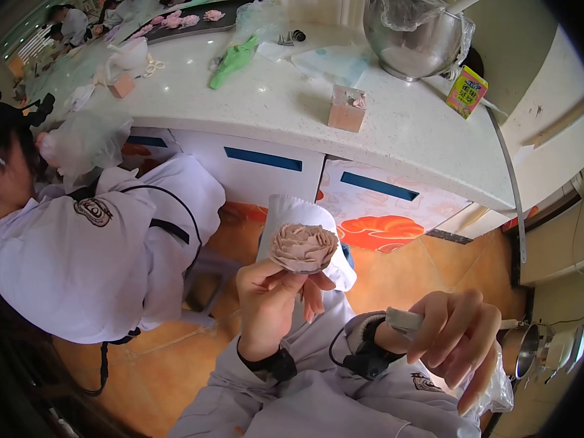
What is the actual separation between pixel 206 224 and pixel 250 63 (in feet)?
1.51

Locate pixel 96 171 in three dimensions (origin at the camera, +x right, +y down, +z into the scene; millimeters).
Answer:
(-326, -79, 266)

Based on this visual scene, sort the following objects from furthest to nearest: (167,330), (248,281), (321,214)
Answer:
(167,330) > (321,214) > (248,281)

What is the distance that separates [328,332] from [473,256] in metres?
1.17

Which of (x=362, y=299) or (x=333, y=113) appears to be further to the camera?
(x=362, y=299)

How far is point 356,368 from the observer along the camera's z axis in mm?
227

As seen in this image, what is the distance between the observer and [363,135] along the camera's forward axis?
12.71 inches

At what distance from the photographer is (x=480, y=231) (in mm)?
892

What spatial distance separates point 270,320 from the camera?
0.20 metres

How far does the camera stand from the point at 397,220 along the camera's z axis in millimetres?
722

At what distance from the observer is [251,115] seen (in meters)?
0.34

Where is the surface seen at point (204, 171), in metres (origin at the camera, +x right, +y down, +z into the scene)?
(-0.281, -0.154, 0.674)

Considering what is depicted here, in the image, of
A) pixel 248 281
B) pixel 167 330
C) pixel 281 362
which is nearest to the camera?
pixel 248 281

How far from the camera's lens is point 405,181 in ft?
1.63

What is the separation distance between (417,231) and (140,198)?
84.4 cm

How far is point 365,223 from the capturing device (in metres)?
0.80

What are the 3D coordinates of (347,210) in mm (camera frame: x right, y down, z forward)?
(187, -29, 746)

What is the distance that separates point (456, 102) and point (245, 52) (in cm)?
47.0

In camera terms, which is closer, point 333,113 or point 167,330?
point 333,113

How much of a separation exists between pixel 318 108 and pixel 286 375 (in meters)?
0.43

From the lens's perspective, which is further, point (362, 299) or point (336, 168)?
point (362, 299)

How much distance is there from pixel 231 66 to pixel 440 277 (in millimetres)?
1311

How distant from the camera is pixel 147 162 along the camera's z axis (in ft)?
2.40
